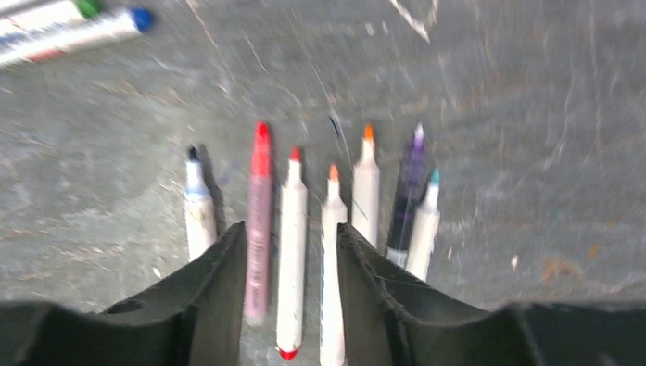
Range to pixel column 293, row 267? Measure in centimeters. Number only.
20.6
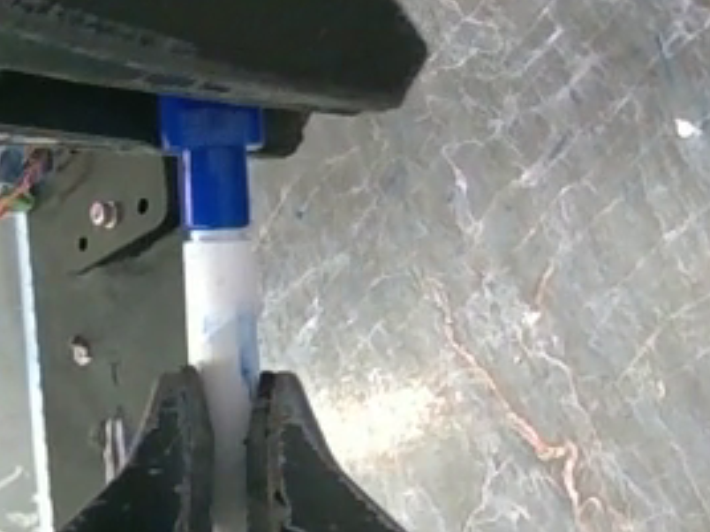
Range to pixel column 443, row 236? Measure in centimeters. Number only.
31.2
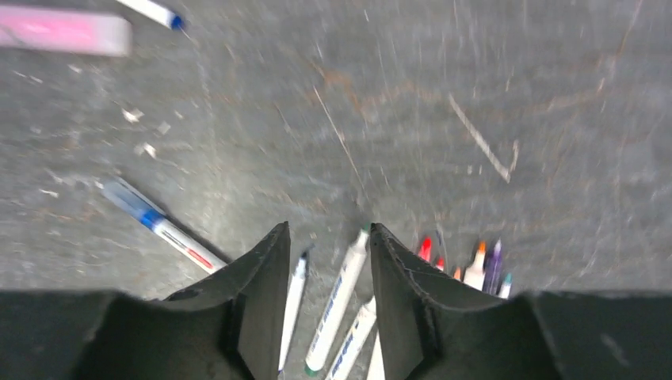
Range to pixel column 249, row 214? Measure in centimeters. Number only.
23.1
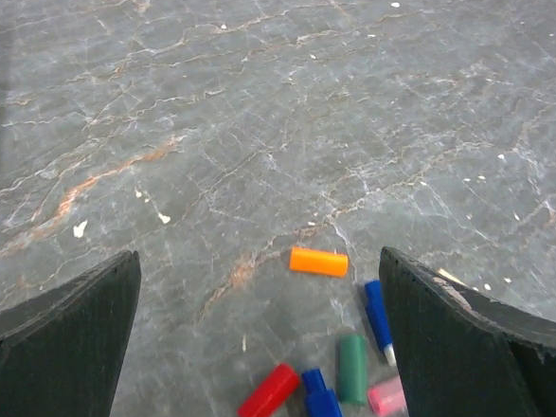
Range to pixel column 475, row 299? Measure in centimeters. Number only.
9.8
